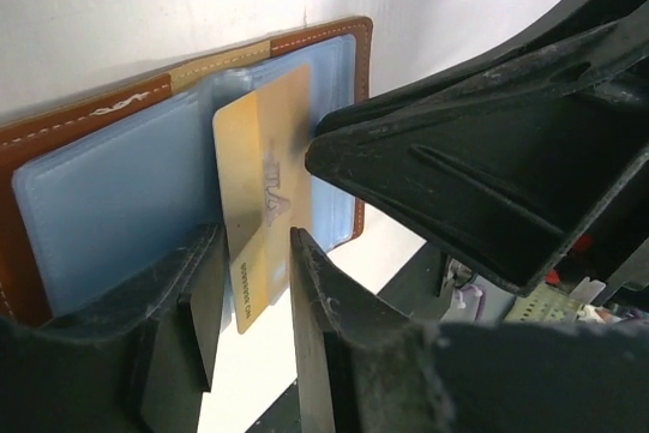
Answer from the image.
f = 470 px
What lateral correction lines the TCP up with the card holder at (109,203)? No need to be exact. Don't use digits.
Left by four centimetres
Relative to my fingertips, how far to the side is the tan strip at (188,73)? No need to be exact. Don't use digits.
Left by two centimetres
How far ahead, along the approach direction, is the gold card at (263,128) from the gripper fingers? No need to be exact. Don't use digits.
Three centimetres
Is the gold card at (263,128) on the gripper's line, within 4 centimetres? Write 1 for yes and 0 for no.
1
